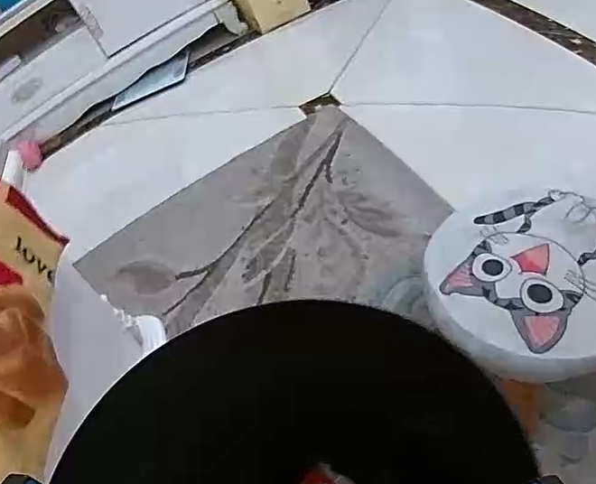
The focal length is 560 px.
Prompt: So how far away from us is the surface at (257, 428) in this picture in millimeters? Reply in plain English.
Response: The surface at (257, 428) sits about 272 mm away.

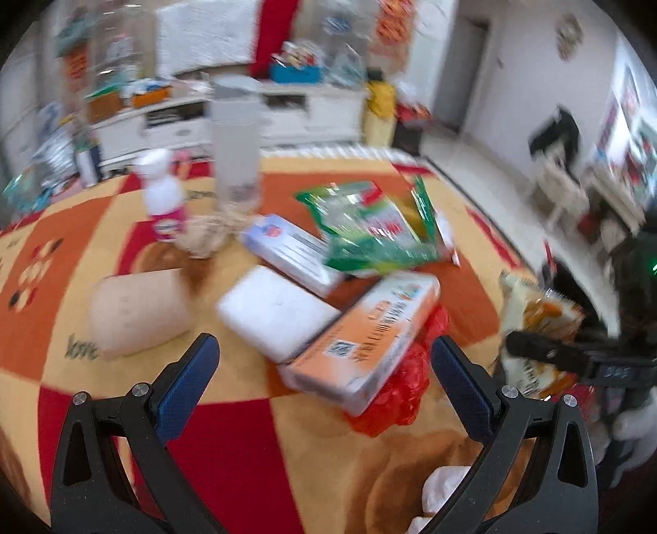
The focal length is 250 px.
Prompt: So how far away from us is the surface at (451, 136) in this picture in millimeters? Reply in plain English.
Response: The surface at (451, 136) sits about 2791 mm away.

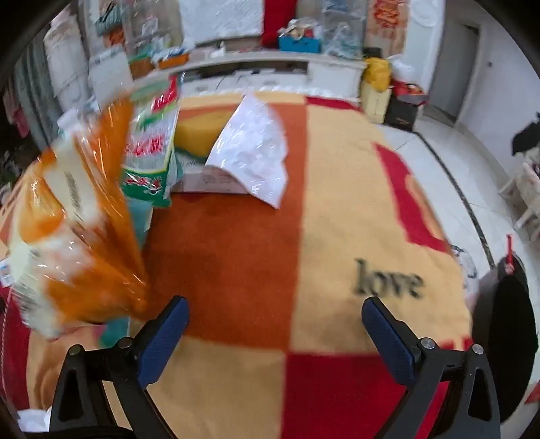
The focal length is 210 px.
Prompt: So how far away from us is the surface at (279, 195) in this picture in millimeters? Reply in plain English.
Response: The surface at (279, 195) sits about 155 mm away.

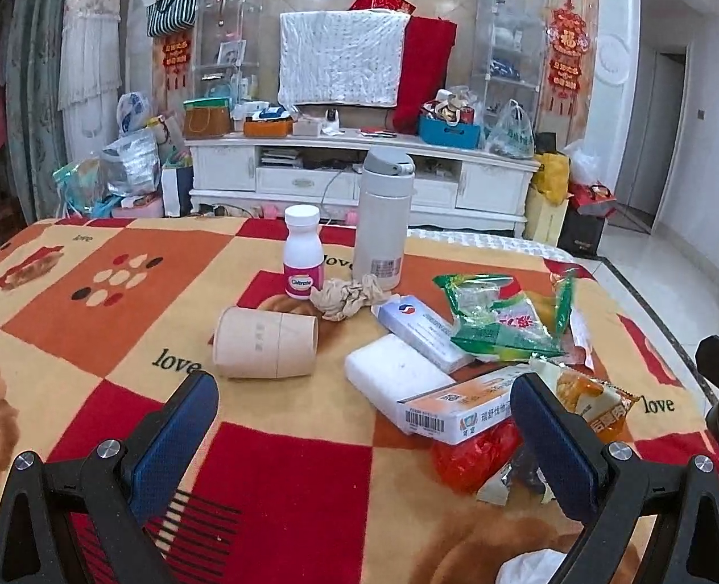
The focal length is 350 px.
Prompt: So how far away from us is the surface at (214, 278) in this picture in millimeters? Reply in plain English.
Response: The surface at (214, 278) sits about 446 mm away.

